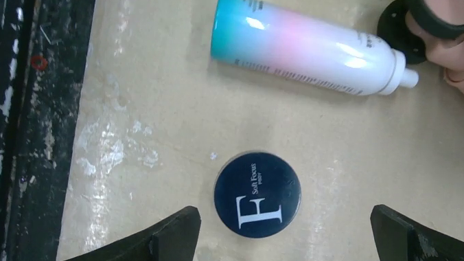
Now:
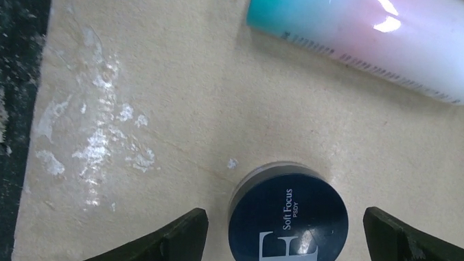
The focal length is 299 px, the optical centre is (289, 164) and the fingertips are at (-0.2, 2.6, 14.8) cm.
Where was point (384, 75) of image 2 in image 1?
[307, 80]
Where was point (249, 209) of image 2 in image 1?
[226, 180]
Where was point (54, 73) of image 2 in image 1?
[88, 104]
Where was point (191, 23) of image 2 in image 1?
[176, 62]
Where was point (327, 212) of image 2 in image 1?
[283, 179]
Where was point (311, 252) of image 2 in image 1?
[276, 210]
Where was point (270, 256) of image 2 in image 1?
[246, 215]
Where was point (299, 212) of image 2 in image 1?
[262, 179]
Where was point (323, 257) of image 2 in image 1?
[285, 213]
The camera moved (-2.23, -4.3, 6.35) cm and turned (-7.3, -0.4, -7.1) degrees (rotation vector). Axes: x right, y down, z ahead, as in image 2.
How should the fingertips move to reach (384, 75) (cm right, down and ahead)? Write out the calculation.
Match in image 1: (307, 80)
Lens distortion: small
Corrected for the turn = (307, 80) rotated by (7.3, 0.4, 7.1) degrees = (323, 40)
Shift in x = 323 - 384 = -61 px
Pixels from centre = 323 - 289 = 34 px
Depth = (focal length · move right - pixels from centre · move ahead) / shift = (299 · (-2.23) - 34 · 6.35) / (-61) = (-666.77 - 215.9) / (-61) = -882.67 / (-61) = 14.5 cm
Right of the camera = (x - centre x) · depth / focal length = (384 - 289) · 14.5 / 299 = 4.6 cm
Down from the camera = (y - centre y) · depth / focal length = (75 - 164) · 14.5 / 299 = -4.3 cm
From the fingertips = (right, down, depth) - fingertips = (4.6, -4.3, 14.5) - (-0.2, 2.6, 14.8) = (4.8, -6.9, -0.3) cm
Is that point where the fingertips would close? no
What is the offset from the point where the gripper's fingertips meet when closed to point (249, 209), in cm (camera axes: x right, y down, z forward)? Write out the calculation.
Match in image 1: (226, 180)
Lens distortion: small
Corrected for the turn = (226, 180) rotated by (7.3, 0.4, 7.1) degrees = (229, 134)
Shift in y = 134 - 209 = -75 px
Pixels from centre = 134 - 164 = -30 px
Depth = (focal length · move down - pixels from centre · move ahead) / shift = (299 · (-4.3) - (-30) · 6.35) / (-75) = (-1285.7 - (-190.5)) / (-75) = -1095.2 / (-75) = 14.6 cm
Right of the camera = (x - centre x) · depth / focal length = (249 - 289) · 14.6 / 299 = -2.0 cm
Down from the camera = (y - centre y) · depth / focal length = (209 - 164) · 14.6 / 299 = 2.2 cm
From the fingertips = (right, down, depth) - fingertips = (-2.0, 2.2, 14.6) - (-0.2, 2.6, 14.8) = (-1.8, -0.4, -0.2) cm
Is that point where the fingertips would close? yes
